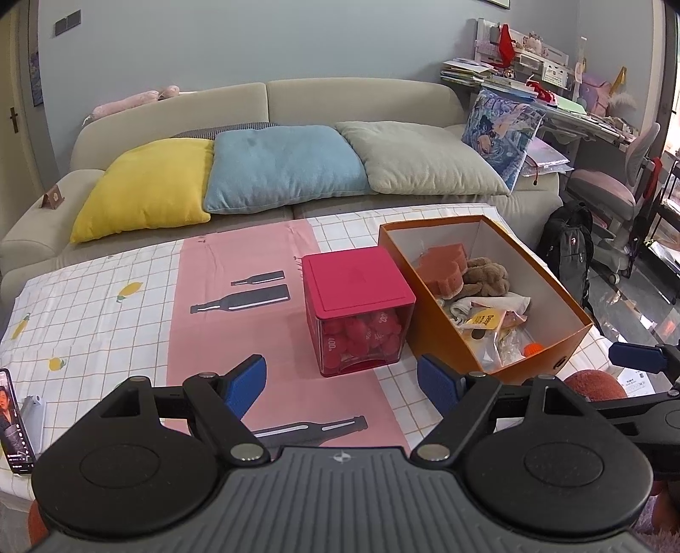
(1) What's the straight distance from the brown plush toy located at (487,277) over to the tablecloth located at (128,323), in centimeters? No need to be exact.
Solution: 60 centimeters
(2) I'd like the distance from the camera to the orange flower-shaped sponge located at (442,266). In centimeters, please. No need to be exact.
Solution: 45 centimeters
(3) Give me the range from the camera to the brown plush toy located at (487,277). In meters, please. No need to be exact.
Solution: 0.44 meters
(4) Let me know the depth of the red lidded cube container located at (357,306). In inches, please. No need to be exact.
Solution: 14 inches
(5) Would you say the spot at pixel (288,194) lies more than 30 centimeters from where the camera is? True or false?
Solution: true
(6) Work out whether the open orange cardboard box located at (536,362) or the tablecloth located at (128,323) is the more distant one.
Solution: the tablecloth
